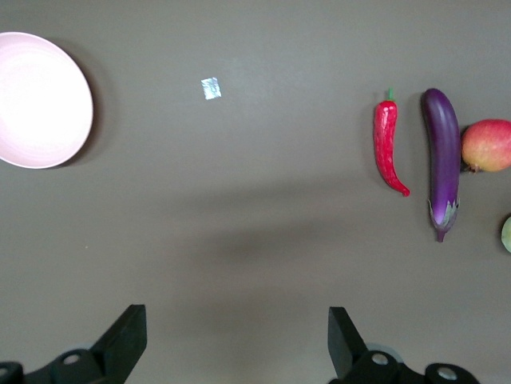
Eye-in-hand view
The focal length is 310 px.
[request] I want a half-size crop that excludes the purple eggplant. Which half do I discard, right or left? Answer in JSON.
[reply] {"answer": "right"}
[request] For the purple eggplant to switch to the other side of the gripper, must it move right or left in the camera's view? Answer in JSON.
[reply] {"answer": "left"}
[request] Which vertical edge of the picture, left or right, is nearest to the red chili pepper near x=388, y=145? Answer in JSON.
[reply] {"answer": "right"}
